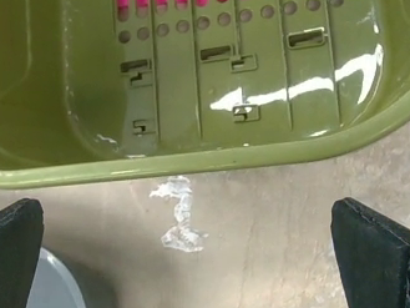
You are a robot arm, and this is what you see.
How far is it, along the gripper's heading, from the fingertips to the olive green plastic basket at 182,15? Estimated 231 mm.
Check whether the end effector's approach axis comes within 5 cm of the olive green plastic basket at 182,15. no
